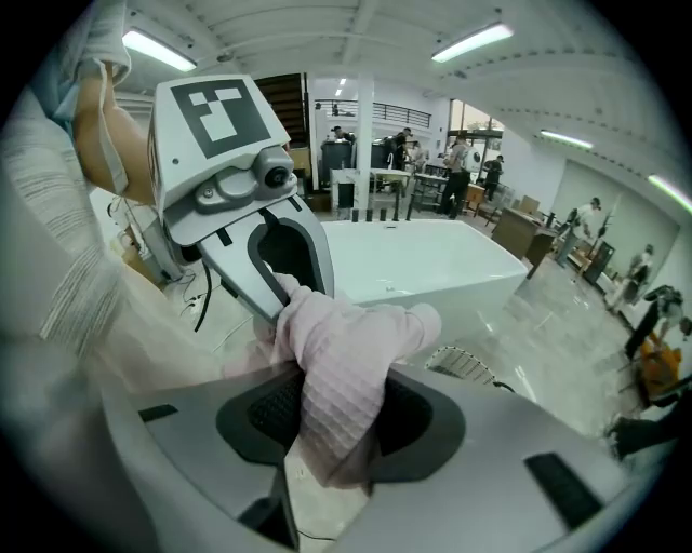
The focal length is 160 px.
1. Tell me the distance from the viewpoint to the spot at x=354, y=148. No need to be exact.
approximately 276 cm
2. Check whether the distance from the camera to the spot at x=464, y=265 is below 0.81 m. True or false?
false
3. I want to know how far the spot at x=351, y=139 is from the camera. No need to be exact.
approximately 268 cm
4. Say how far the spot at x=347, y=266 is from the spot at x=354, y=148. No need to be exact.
approximately 306 cm
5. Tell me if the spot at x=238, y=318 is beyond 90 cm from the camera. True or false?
true
